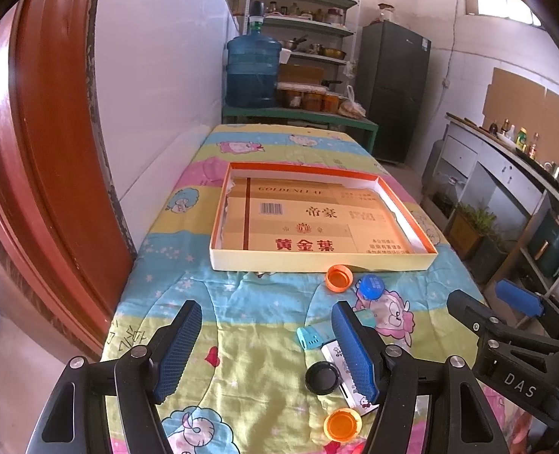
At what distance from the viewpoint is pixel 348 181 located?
1.473 feet

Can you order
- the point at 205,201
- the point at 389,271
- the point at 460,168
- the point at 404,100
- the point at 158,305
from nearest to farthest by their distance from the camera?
the point at 158,305
the point at 389,271
the point at 205,201
the point at 460,168
the point at 404,100

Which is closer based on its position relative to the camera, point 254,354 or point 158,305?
point 254,354

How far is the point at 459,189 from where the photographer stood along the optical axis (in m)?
1.233

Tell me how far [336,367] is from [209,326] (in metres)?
0.122

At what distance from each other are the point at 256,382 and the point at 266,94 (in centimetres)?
117.8

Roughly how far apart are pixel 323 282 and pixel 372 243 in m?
0.115

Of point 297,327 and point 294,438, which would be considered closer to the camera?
point 294,438

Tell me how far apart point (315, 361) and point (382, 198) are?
13.63 inches

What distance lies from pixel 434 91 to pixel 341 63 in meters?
1.006

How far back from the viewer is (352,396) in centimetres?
14.9

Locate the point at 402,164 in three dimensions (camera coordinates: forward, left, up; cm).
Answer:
(226.1, -135.9, 70.6)

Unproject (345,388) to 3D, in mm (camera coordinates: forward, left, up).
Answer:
(156, -58, -134)

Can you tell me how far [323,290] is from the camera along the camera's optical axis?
25.0 centimetres

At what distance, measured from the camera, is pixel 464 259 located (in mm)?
1100

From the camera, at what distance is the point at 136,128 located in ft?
0.770

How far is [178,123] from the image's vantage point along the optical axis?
0.401m

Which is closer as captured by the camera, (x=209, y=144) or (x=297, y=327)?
(x=297, y=327)

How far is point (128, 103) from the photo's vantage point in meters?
0.201

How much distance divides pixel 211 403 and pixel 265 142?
608 millimetres

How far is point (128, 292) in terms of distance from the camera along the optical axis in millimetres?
211

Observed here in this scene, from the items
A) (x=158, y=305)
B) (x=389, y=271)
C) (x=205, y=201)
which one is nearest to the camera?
(x=158, y=305)

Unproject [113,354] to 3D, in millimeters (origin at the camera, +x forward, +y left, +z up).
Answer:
(152, 155, -117)
